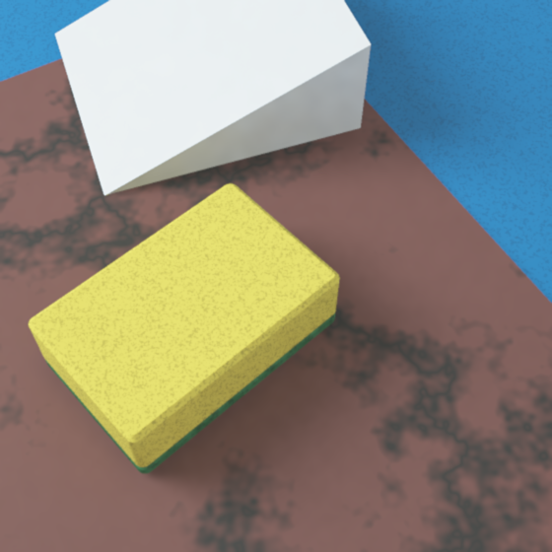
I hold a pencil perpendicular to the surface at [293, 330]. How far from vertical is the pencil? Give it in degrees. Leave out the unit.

90

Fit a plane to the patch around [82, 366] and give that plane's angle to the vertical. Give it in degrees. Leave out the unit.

90

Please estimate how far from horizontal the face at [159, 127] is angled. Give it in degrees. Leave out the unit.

22

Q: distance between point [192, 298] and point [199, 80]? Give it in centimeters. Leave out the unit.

13.2

